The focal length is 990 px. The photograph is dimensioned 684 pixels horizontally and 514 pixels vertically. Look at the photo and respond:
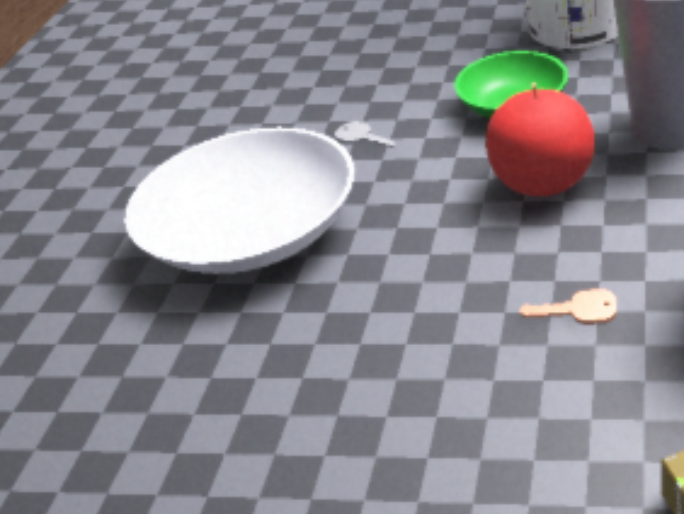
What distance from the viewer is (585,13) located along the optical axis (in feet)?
2.455

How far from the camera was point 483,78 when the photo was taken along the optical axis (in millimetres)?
746

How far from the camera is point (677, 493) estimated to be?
0.413 metres

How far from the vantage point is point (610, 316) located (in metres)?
0.531

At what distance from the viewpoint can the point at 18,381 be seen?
0.602m

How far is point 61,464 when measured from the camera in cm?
54.3

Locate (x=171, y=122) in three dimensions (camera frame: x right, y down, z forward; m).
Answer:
(-0.130, -0.105, 0.810)

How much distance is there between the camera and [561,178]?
0.603 meters

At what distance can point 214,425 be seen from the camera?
54.0cm

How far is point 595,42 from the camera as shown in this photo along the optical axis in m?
0.764
